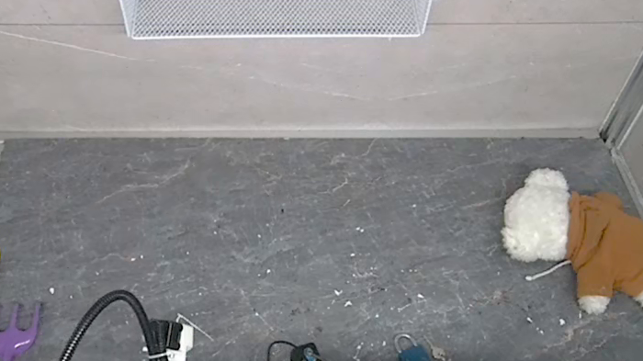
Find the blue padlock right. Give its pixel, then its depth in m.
(416, 360), 0.944 m
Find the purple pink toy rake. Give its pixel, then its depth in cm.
(16, 340), 95.7 cm
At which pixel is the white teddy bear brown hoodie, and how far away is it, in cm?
(610, 250), 97.8 cm
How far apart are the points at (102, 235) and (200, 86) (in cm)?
31.1
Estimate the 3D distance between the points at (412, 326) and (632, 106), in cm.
61.7
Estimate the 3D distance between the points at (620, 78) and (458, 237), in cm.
42.6
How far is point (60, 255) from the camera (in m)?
1.072
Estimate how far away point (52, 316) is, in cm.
100.2
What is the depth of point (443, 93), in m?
1.206
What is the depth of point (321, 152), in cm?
120.8
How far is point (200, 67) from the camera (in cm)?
116.1
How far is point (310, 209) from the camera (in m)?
1.126
